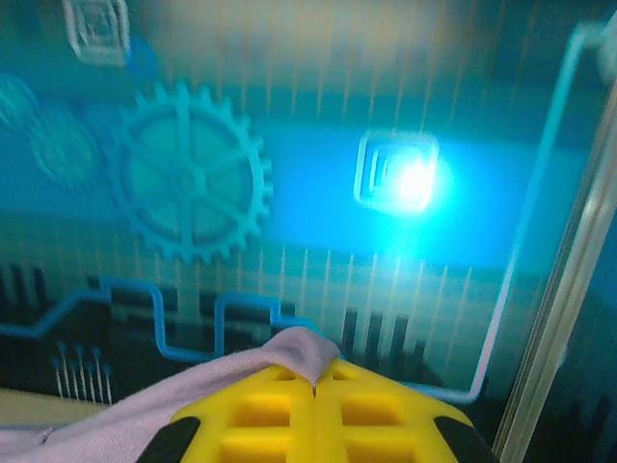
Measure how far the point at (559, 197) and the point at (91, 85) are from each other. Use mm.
roughly 718mm
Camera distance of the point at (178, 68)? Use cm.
roughly 55.0cm
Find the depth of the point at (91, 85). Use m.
roughly 0.573m
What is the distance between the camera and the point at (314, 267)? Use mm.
roughly 628mm
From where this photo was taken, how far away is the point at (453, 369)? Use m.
roughly 0.658m
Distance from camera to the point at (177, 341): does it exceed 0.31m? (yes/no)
yes
